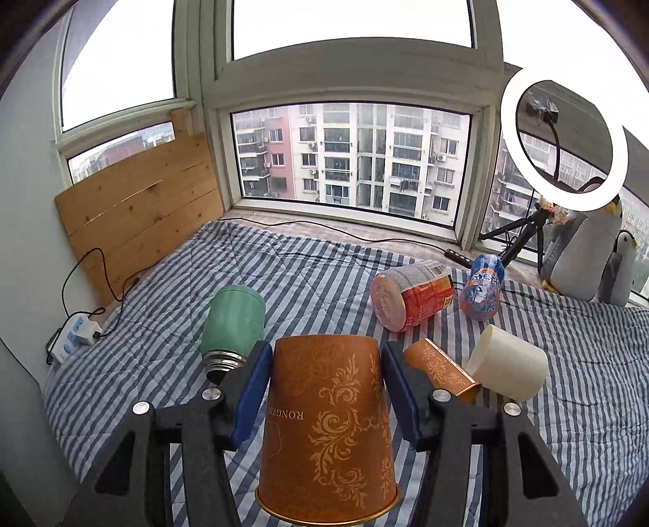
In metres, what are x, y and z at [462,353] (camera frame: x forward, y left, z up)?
(0.295, -0.187, -0.098)

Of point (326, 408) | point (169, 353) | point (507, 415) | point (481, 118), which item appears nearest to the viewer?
point (507, 415)

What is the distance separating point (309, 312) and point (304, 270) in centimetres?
10.2

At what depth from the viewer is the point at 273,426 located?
0.091 metres

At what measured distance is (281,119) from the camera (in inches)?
21.59

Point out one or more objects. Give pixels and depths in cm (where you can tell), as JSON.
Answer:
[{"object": "striped quilt", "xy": [308, 276], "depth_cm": 43.7}, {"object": "power strip", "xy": [73, 333]}, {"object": "ring light", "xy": [564, 140]}, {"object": "cream cup", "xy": [507, 367], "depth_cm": 21.0}, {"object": "blue bottle", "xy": [483, 292], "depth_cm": 31.8}, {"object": "green flask", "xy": [231, 324], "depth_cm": 26.9}]

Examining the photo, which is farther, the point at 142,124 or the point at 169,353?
the point at 142,124

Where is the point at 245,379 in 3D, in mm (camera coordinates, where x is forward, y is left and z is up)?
(88, 31, -38)

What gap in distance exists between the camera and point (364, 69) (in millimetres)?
360

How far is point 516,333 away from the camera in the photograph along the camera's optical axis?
0.307 metres

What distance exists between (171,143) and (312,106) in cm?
36.5

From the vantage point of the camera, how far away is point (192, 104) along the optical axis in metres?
0.488

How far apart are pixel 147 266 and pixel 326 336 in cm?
58.2

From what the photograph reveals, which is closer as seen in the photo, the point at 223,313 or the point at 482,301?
the point at 223,313

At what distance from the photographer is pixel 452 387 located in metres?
0.196

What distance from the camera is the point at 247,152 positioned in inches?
25.41

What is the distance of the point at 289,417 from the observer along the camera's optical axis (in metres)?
0.088

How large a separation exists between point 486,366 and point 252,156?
0.740 m
